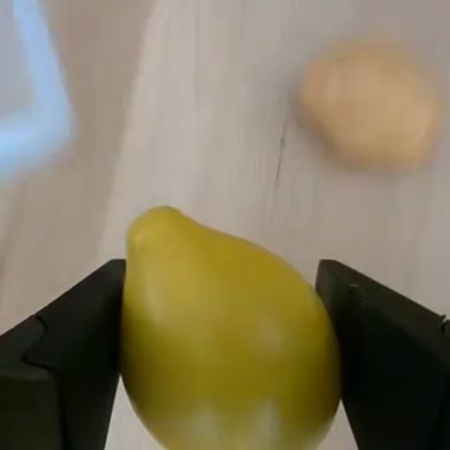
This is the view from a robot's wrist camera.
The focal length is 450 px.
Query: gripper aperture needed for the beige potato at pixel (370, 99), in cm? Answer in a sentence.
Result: The breadth of the beige potato at pixel (370, 99) is about 5.8 centimeters.
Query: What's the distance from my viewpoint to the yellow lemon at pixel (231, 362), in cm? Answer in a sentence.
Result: The camera is separated from the yellow lemon at pixel (231, 362) by 7.1 centimeters.
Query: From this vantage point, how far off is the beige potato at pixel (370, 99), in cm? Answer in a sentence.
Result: From the lens, the beige potato at pixel (370, 99) is about 17.1 centimeters away.
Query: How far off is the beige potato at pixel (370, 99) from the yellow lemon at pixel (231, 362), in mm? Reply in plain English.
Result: Straight-line distance, the yellow lemon at pixel (231, 362) to the beige potato at pixel (370, 99): 136 millimeters.
